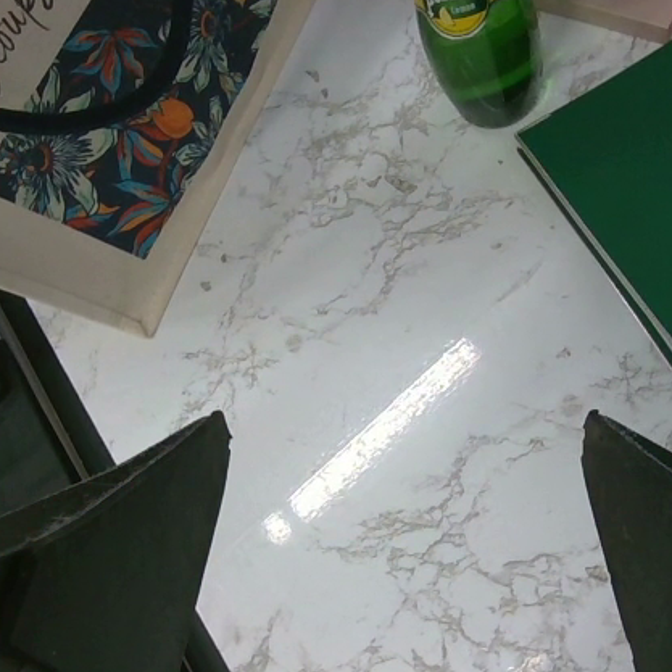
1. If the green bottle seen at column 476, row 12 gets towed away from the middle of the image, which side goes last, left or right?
left
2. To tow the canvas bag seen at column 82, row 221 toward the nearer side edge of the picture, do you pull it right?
no
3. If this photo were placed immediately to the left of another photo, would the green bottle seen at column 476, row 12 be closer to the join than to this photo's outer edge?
yes
